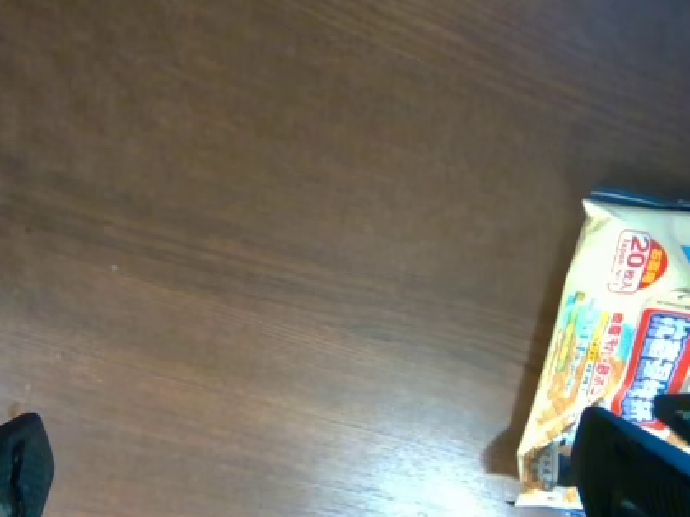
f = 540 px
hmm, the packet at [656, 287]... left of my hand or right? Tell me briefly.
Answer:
Right, I think.
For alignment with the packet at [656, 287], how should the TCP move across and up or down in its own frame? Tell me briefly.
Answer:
It's 21.0 cm to the right and 9.1 cm down.
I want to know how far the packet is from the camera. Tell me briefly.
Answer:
The camera is 32.7 cm from the packet.
